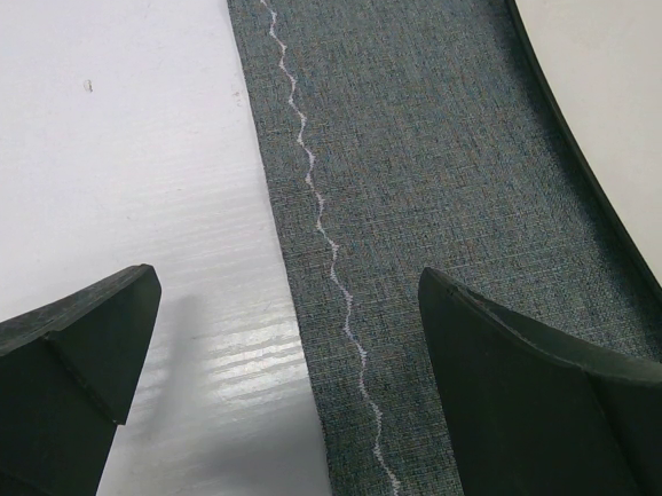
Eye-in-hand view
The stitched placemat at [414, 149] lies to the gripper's right.
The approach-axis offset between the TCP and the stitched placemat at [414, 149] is 7.5 cm.
